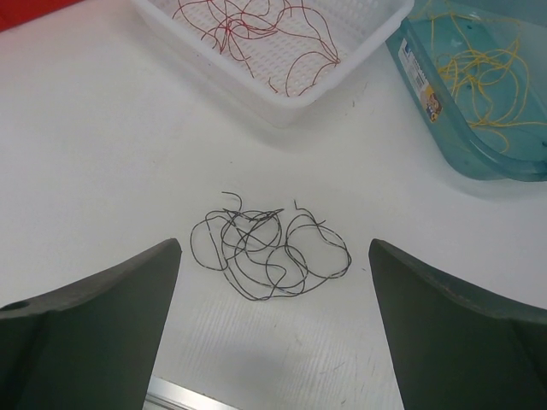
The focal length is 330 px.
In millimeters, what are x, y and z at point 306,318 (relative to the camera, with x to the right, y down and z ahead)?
(36, 121, 370)

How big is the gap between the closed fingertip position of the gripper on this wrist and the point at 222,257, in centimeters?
25.1

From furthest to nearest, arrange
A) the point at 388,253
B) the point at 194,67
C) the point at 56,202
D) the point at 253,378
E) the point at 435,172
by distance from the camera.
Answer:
the point at 194,67, the point at 435,172, the point at 56,202, the point at 253,378, the point at 388,253

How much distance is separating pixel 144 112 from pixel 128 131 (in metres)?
0.036

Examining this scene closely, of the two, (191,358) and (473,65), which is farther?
(473,65)

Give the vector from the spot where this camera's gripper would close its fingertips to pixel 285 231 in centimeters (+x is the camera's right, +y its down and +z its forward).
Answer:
(1.5, 0.9, 25.8)

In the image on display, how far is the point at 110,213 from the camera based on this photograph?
0.402 metres

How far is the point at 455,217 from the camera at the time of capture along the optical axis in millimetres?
426

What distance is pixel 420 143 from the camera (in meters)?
0.465

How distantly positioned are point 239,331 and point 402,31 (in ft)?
1.451

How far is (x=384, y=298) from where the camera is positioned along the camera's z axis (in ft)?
0.425

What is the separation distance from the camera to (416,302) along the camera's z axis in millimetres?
100

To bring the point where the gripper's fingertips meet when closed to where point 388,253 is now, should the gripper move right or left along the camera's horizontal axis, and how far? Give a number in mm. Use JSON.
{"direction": "right", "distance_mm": 44}

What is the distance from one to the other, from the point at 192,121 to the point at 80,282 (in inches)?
15.59

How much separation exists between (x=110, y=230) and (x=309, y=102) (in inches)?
10.78

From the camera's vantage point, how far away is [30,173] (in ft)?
1.362

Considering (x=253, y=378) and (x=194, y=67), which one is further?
(x=194, y=67)

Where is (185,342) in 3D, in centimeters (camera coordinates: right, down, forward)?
(-9.6, 14.2, 35.5)

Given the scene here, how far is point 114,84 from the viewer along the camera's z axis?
0.474 meters

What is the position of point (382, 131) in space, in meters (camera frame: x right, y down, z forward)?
(0.152, -0.109, 0.469)

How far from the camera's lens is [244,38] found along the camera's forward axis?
1.670ft

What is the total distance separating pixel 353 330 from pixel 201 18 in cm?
50.4

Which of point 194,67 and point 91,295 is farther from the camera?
point 194,67

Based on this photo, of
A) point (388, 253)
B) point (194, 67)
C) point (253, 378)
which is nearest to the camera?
point (388, 253)

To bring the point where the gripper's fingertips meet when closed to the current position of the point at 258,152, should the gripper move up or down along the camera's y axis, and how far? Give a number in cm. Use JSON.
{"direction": "up", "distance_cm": 9.4}

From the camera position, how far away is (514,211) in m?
0.436

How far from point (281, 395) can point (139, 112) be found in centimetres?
39.7
